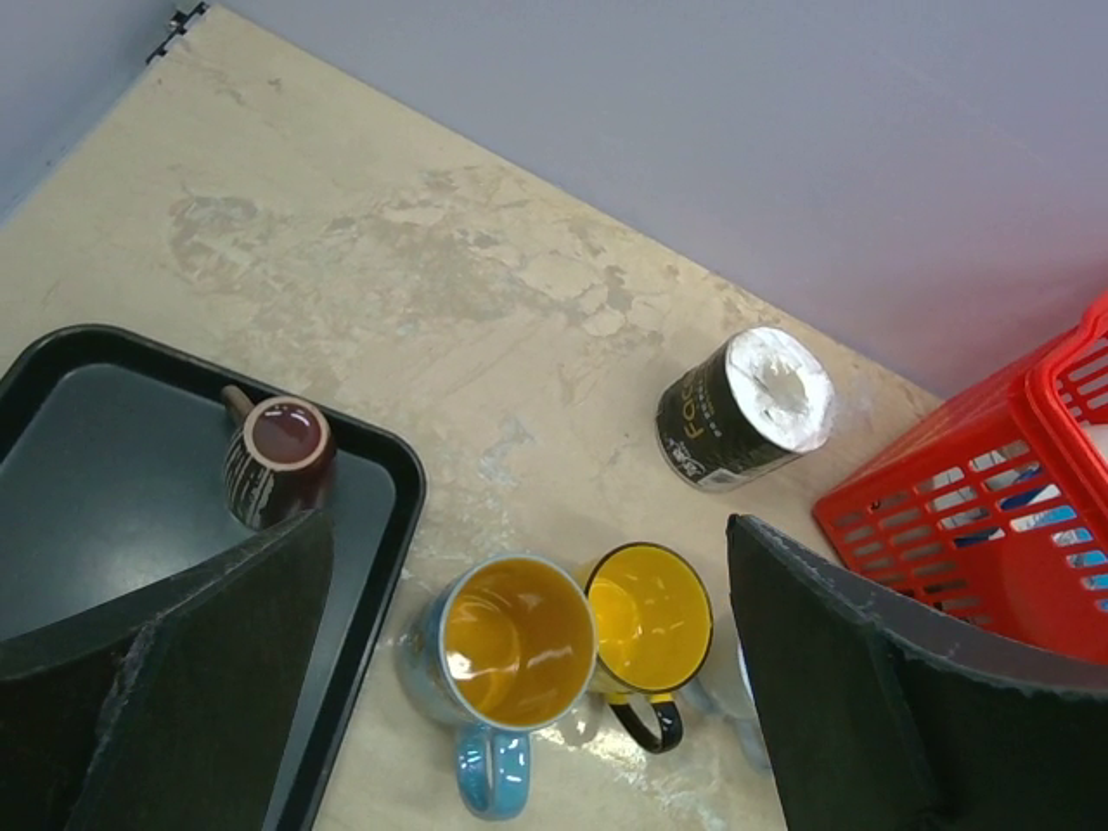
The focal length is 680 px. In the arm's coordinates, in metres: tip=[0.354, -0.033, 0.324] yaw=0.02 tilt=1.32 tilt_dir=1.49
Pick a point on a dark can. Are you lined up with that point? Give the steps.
Dark can: at (752, 407)
Where the gripper would land, going straight down: (356, 665)
Gap right in the image: about 0.234 m
Gap up in the image: about 0.171 m
Image right, in the arm's axes = (cos(yaw), sin(yaw)) = (cos(0.02), sin(0.02)) = (1.000, 0.020)
Image up, in the arm's axes = (-sin(yaw), cos(yaw)) = (-0.020, 1.000)
Move = gap right * image right + gap up * image up = 0.234 * (1.000, 0.020) + 0.171 * (-0.020, 1.000) = (0.231, 0.176) m
Goal = tip + move = (0.354, -0.033) + (0.231, 0.176) = (0.585, 0.143) m
Distance to move = sqrt(0.231^2 + 0.176^2) = 0.290 m
Lined up (within 0.02 m)? 0.290 >= 0.02, so no
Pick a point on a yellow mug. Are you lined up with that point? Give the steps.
Yellow mug: at (648, 598)
Where the gripper would land, going straight down: (356, 665)
Gap right in the image: about 0.184 m
Gap up in the image: about 0.050 m
Image right, in the arm's axes = (cos(yaw), sin(yaw)) = (cos(0.02), sin(0.02)) = (1.000, 0.020)
Image up, in the arm's axes = (-sin(yaw), cos(yaw)) = (-0.020, 1.000)
Move = gap right * image right + gap up * image up = 0.184 * (1.000, 0.020) + 0.050 * (-0.020, 1.000) = (0.183, 0.054) m
Goal = tip + move = (0.354, -0.033) + (0.183, 0.054) = (0.537, 0.021) m
Distance to move = sqrt(0.183^2 + 0.054^2) = 0.191 m
Lined up (within 0.02 m)? 0.191 >= 0.02, so no
